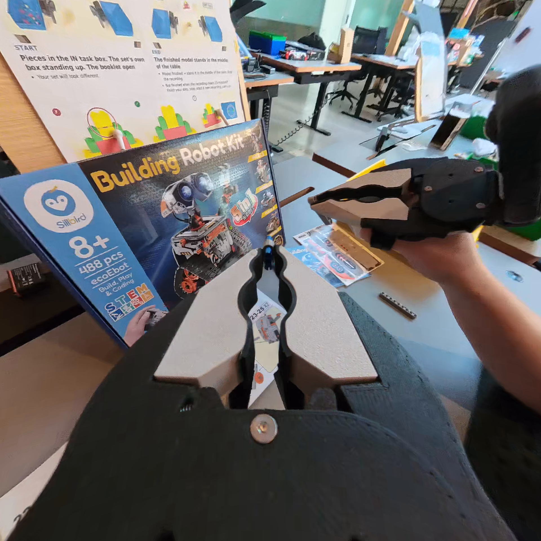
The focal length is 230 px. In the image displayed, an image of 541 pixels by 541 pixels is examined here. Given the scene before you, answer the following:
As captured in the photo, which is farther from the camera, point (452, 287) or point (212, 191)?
point (212, 191)

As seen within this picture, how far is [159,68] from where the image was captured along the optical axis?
0.290 meters

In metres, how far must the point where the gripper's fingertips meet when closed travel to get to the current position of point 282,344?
0.087

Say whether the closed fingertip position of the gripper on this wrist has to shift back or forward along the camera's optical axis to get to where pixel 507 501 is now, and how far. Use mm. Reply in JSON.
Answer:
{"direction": "forward", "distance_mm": 91}

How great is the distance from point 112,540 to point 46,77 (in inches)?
14.12

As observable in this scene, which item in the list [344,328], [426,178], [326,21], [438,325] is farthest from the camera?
[326,21]

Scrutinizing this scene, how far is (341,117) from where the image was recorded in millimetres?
3748

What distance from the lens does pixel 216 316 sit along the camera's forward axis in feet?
0.277

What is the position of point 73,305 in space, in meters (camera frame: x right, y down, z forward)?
(-0.305, 0.053, 0.351)

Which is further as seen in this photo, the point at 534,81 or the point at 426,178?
the point at 426,178

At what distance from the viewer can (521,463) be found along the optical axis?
268 mm

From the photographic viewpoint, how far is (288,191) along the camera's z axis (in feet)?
2.152

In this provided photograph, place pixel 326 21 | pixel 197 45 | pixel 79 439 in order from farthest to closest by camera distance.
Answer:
pixel 326 21 > pixel 197 45 > pixel 79 439

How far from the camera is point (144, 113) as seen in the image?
0.294 meters

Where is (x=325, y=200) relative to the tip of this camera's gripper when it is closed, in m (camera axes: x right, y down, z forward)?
(0.063, -0.066, 0.106)

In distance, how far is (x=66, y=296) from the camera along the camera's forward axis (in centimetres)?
35.8

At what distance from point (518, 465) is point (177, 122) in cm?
61.5

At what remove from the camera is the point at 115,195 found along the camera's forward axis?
0.753 feet

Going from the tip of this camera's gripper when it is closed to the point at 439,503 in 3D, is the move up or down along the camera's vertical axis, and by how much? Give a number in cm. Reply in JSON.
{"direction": "down", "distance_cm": 5.6}

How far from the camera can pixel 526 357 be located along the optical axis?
0.259 m

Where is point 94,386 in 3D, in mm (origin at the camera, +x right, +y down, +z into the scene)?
(-221, 145, 285)

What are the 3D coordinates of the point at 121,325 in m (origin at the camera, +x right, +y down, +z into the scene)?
(-0.173, 0.064, 0.263)

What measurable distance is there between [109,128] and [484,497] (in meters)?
0.392

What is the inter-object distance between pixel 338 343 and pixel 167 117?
376mm

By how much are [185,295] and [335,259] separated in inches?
12.28

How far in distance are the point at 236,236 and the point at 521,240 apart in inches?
32.00

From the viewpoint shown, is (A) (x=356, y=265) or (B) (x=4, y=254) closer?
(A) (x=356, y=265)
